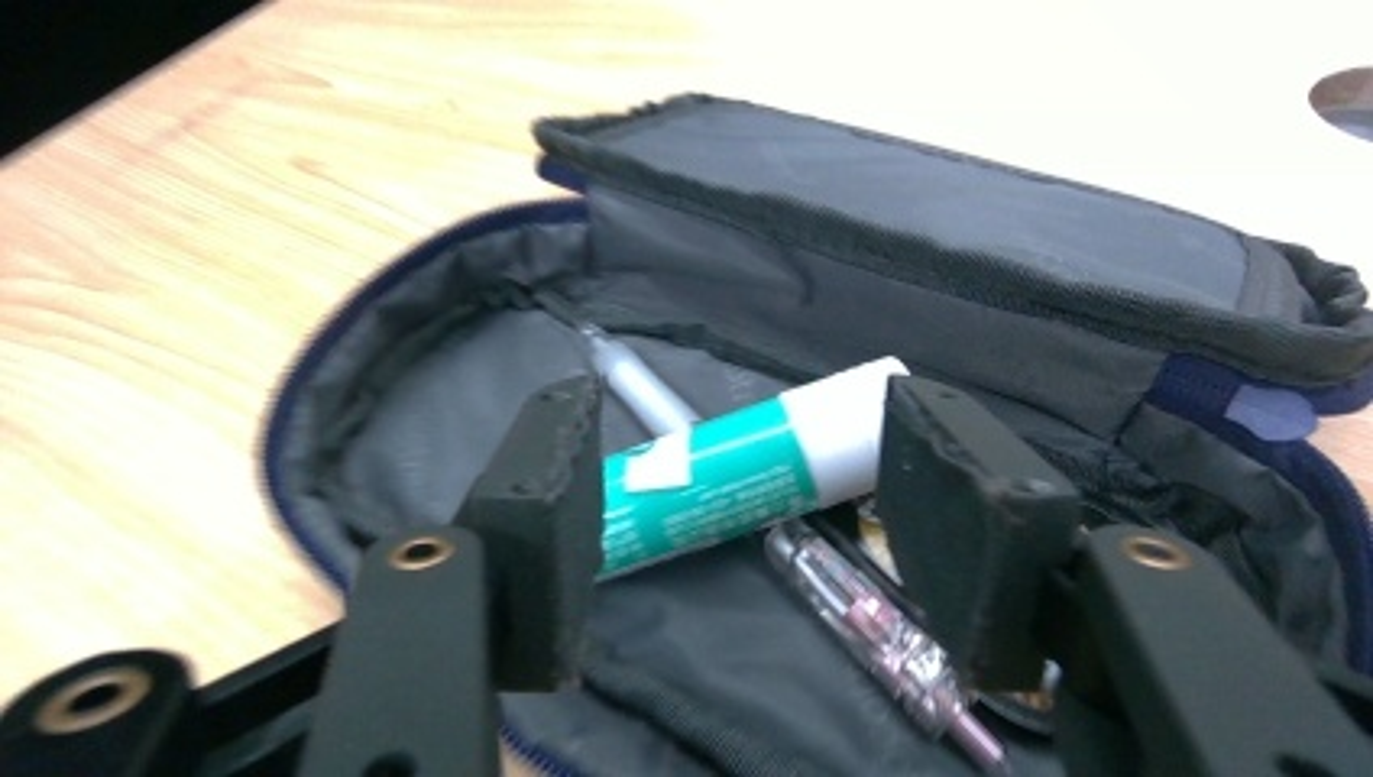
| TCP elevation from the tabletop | 68 mm |
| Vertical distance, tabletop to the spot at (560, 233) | 28 mm |
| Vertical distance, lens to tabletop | 162 mm |
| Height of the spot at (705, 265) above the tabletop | 28 mm |
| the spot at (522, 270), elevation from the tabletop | 20 mm |
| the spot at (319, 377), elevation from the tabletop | 39 mm |
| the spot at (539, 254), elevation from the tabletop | 24 mm |
